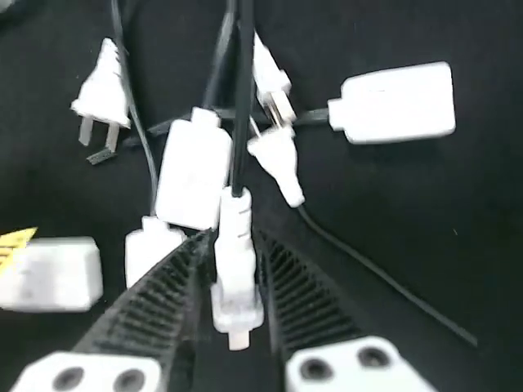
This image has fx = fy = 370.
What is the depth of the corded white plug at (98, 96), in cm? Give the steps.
Real span ≈ 2.5 cm
Edge pixels: (73, 101), (123, 92)
Span in pixels = sqrt((123 - 73)^2 + (101 - 92)^2) = 51 px
Depth = focal length * real span / span in pixels = 370 * 2.5 / 51 = 18.1 cm
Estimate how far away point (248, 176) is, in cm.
20.3
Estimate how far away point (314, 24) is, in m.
0.191
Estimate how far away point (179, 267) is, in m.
0.111
